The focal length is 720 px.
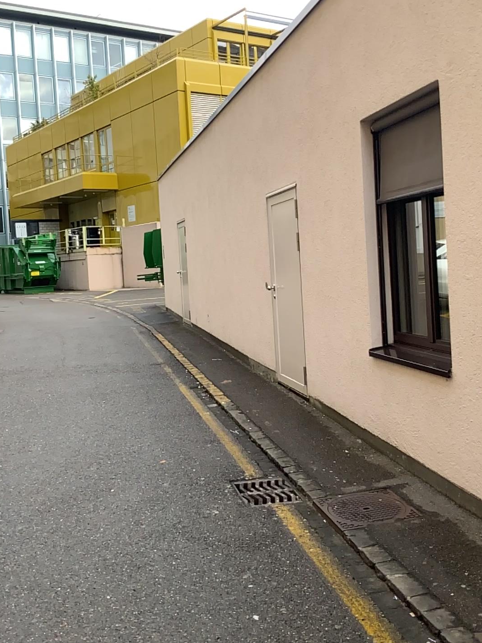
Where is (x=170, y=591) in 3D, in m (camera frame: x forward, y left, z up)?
(3.46, 0.33, -1.26)

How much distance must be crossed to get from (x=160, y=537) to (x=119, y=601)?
77 centimetres

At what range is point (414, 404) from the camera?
4794 millimetres

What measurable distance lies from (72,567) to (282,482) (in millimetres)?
1732

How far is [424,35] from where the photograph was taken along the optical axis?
13.8ft

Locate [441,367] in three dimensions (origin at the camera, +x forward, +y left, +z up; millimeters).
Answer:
(4363, -1203, -274)

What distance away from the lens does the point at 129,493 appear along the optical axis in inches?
191

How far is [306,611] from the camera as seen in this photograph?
10.7 ft

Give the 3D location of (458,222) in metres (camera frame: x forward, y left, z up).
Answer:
(4.02, -1.22, 0.56)

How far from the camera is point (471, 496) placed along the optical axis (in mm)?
4237

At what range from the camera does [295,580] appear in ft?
11.7

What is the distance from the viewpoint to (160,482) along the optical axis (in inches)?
199

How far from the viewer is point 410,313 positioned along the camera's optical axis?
16.1 feet

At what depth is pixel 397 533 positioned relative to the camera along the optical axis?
13.1 ft
